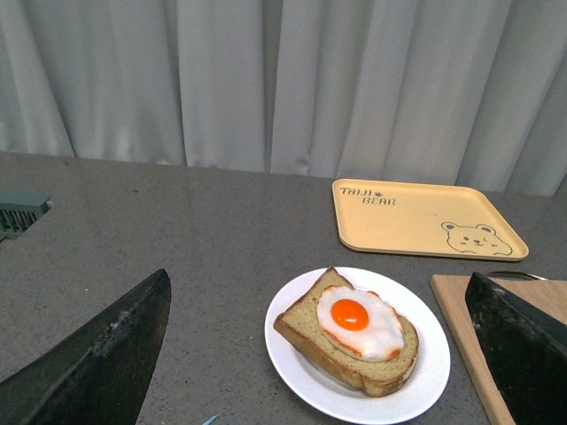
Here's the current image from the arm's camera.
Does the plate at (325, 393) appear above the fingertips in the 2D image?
Nope.

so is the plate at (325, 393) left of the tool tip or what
Nope.

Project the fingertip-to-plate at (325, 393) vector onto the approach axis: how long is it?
Approximately 125 mm.

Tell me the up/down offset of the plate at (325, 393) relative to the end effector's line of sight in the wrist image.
Down 242 mm.

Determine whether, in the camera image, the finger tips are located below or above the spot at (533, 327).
Above.

